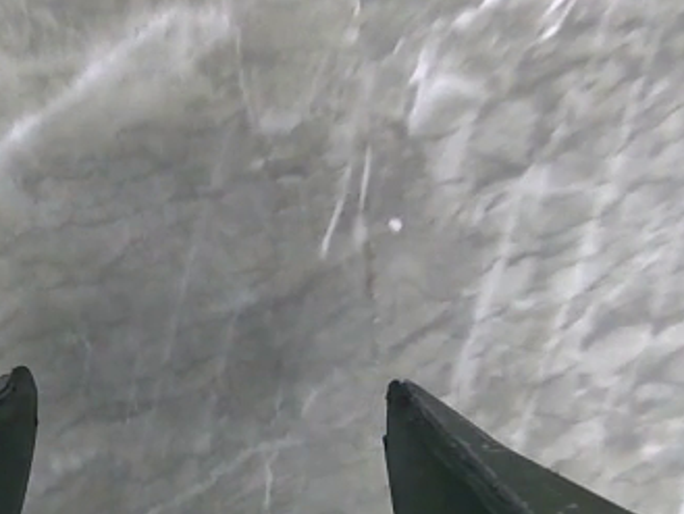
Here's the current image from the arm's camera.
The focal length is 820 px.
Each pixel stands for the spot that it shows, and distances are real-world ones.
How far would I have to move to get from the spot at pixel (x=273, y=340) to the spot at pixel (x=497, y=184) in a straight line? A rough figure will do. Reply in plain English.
Estimated: 3in.
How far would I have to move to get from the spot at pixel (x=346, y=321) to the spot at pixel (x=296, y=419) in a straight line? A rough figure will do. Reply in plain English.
Estimated: 1in.
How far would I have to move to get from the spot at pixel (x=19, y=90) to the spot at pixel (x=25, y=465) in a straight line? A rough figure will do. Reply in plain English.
Estimated: 3in.
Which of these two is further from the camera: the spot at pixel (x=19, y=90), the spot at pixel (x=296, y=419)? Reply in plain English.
I'd go with the spot at pixel (x=296, y=419).
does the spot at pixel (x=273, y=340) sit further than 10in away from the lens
no
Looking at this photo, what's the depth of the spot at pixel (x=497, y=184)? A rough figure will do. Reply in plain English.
About 9in from the camera.
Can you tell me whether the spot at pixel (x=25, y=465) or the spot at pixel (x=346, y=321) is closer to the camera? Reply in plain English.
The spot at pixel (x=25, y=465) is nearer the lens.
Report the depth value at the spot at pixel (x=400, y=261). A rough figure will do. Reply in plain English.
Approximately 9in.
